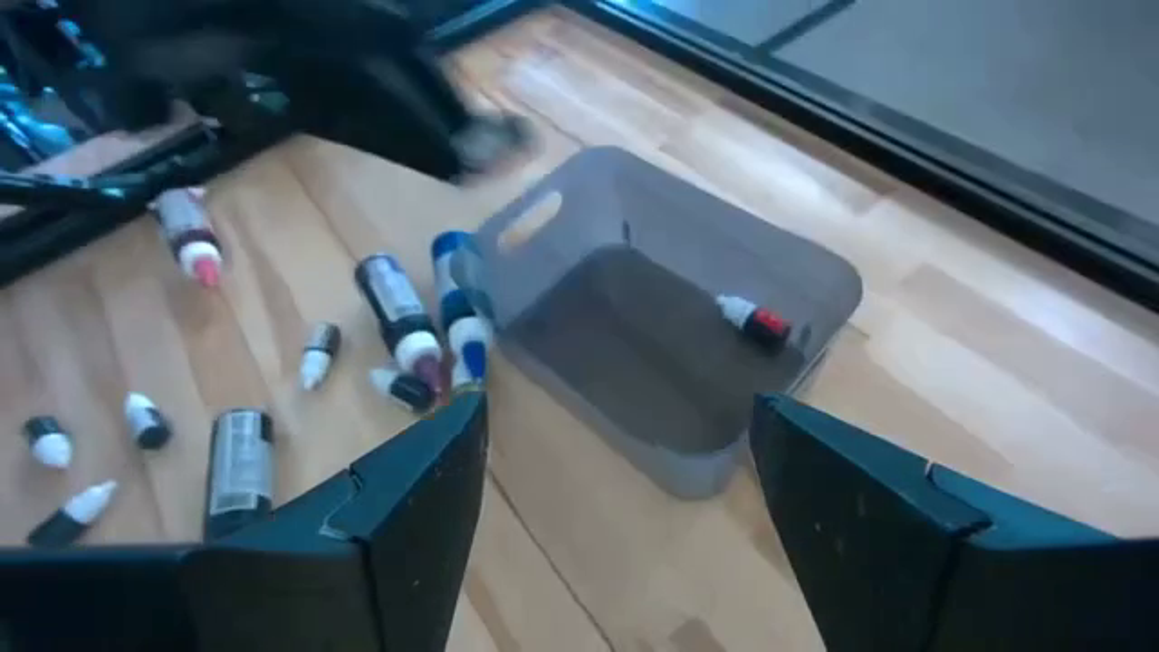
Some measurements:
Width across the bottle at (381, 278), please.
about 3.1 centimetres
